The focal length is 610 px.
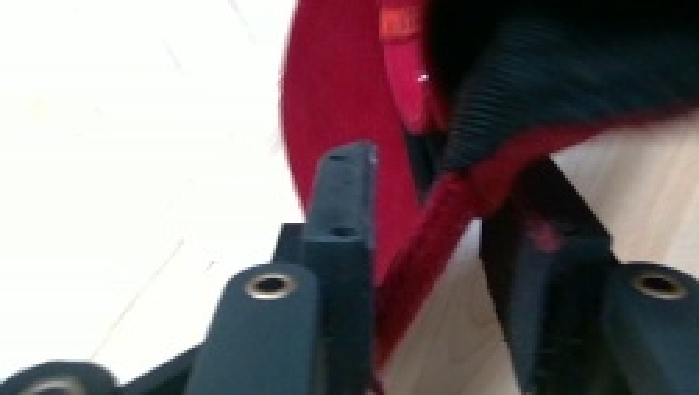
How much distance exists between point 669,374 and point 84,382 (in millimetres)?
56

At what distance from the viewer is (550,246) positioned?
7.4cm

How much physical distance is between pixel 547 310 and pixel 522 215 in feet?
0.04

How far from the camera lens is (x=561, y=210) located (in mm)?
80

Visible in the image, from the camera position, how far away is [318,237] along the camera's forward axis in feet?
0.25

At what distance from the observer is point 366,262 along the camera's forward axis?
78 mm

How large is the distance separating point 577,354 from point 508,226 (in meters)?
0.02

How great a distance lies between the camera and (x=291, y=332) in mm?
64

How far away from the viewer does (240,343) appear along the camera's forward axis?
0.06 m

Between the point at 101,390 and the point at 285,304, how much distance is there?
0.02m

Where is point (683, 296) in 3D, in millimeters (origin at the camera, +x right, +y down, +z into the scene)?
(38, 11, 68)

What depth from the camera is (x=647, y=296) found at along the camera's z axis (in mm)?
69

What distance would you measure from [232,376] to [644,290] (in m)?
0.05

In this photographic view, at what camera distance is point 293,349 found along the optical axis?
0.06 metres

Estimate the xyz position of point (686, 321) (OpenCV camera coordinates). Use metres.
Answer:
(0.036, 0.013, 0.064)

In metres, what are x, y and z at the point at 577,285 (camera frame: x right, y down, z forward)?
(0.029, 0.011, 0.075)

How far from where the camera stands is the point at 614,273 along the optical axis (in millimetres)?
73
